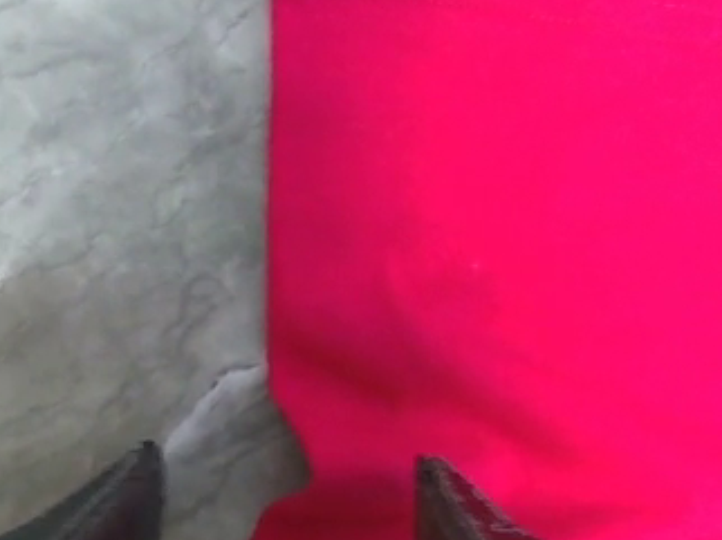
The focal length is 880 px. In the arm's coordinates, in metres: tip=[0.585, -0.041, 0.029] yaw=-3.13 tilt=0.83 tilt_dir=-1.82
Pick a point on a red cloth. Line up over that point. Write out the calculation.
Red cloth: at (653, 216)
Spot straight below the gripper: (272, 461)
Error right in the image ~ 0.076 m
Error up in the image ~ 0.046 m
Image right, in the arm's axes = (cos(yaw), sin(yaw)) = (cos(-3.13), sin(-3.13)) = (-1.000, -0.012)
Image up, in the arm's axes = (-sin(yaw), cos(yaw)) = (0.012, -1.000)
Move = error right * image right + error up * image up = 0.076 * (-1.000, -0.012) + 0.046 * (0.012, -1.000) = (-0.075, -0.047) m
Goal = tip + move = (0.585, -0.041) + (-0.075, -0.047) = (0.510, -0.088) m
Length of the move = sqrt((-0.075)**2 + (-0.047)**2) = 0.089 m
Already lined up (within 0.02 m)? 0.089 >= 0.02, so no
